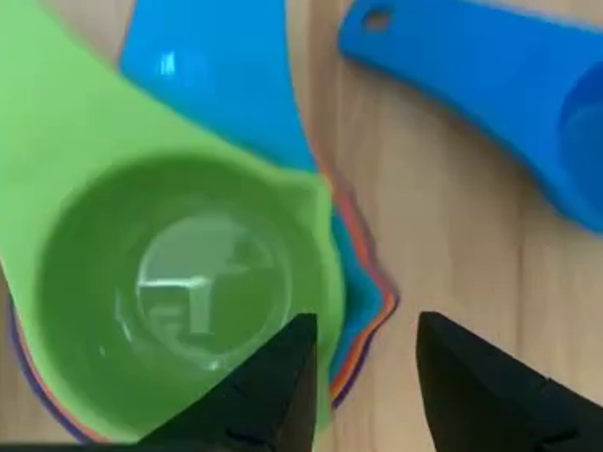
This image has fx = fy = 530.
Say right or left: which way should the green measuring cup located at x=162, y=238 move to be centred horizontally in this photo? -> Right.
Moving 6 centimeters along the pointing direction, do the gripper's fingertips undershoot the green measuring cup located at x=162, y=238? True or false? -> False.
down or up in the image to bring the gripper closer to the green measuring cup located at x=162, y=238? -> Up.
